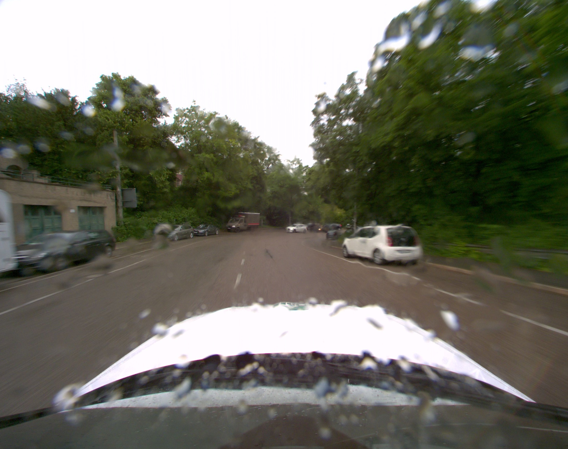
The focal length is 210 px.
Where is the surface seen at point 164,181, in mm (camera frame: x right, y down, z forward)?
(-13599, -4506, 23499)

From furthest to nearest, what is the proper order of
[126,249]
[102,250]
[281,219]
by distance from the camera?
[281,219] → [126,249] → [102,250]

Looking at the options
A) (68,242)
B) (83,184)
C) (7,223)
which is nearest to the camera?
(7,223)

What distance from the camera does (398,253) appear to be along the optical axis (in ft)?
24.3

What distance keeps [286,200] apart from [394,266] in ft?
131

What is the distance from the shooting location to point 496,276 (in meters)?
5.42

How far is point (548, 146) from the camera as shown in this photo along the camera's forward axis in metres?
7.74

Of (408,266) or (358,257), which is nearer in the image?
(408,266)

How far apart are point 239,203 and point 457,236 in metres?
28.0

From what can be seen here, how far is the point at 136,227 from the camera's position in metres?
19.5

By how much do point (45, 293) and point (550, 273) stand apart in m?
12.5

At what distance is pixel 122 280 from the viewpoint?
6.32 m

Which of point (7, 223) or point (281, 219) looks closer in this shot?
point (7, 223)

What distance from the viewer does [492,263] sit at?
6.68m

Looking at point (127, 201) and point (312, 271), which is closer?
point (312, 271)

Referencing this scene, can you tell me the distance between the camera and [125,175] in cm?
2167

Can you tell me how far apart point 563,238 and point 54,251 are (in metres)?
16.2

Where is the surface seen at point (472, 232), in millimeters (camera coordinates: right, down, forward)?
(8189, 393, 9453)

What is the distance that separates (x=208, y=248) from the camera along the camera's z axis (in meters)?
13.6

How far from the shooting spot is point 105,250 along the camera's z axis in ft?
34.2

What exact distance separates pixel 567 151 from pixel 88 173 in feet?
93.2

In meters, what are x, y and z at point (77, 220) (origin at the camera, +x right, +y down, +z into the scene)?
(-14.47, -0.19, 14.59)

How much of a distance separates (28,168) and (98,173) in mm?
5560
